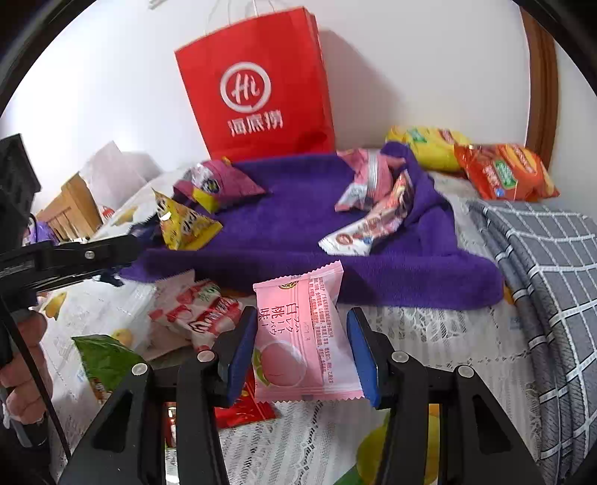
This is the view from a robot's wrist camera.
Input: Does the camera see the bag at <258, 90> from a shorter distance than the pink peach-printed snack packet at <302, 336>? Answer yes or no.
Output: No
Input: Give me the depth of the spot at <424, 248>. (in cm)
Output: 16.5cm.
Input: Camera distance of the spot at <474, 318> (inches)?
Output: The camera is 5.0in from the spot at <474, 318>.
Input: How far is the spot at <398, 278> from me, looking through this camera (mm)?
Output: The depth is 137mm.
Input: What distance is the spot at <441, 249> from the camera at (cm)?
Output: Looks like 13.7cm.
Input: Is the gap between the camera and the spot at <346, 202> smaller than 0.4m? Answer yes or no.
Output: Yes
